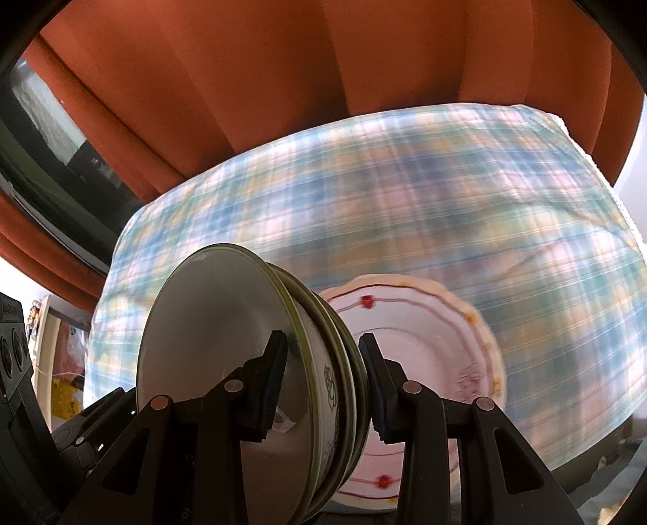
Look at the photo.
Q1. Can you tell how far the spot at pixel <465, 240> is from the camera? Measure in centimetres. Roughly is fine.
A1. ~25 centimeters

Q2. Can you tell how far the spot at pixel <342, 249> is from the camera? Measure in centimetres. Roughly is fine.
A2. ~30 centimeters

Q3. Can you tell how far the spot at pixel <339, 467> is from the camera? Measure in centimetres. Roughly is fine.
A3. ~7 centimeters

